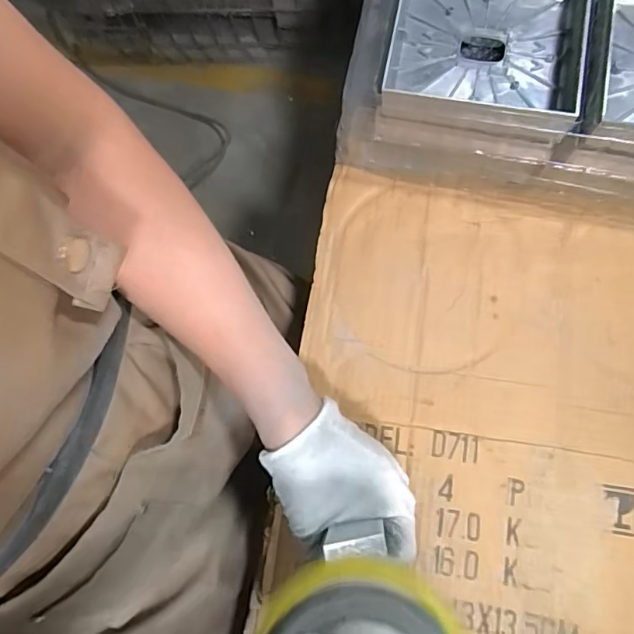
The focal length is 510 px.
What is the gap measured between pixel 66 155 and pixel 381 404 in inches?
11.00

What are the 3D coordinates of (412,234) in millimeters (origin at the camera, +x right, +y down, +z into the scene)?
(84, -73, 432)

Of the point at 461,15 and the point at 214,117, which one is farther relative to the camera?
the point at 214,117

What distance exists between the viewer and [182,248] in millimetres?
319

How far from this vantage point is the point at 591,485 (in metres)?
0.39

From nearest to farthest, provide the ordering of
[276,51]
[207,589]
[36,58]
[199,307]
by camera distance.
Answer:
[36,58], [199,307], [207,589], [276,51]

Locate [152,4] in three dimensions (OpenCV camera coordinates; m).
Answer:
(-0.373, -0.717, 1.128)

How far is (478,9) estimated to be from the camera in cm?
37.4

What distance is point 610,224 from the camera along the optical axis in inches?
16.53

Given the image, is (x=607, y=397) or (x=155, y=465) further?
(x=607, y=397)

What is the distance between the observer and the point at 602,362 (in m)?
0.40

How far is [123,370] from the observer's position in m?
0.35

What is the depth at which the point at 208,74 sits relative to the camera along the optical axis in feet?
4.20

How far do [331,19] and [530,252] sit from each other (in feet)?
2.90

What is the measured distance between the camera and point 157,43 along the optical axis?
124.4 centimetres

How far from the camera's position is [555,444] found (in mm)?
393

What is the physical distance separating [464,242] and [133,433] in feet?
0.97

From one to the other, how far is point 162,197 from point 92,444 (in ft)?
0.52

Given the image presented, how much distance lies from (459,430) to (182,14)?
3.911 feet

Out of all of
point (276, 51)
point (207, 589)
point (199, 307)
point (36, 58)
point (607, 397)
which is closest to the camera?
point (36, 58)

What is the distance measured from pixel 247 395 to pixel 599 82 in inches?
12.33

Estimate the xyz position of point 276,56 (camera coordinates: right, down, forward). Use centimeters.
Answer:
(-10.2, -66.8, 124.9)
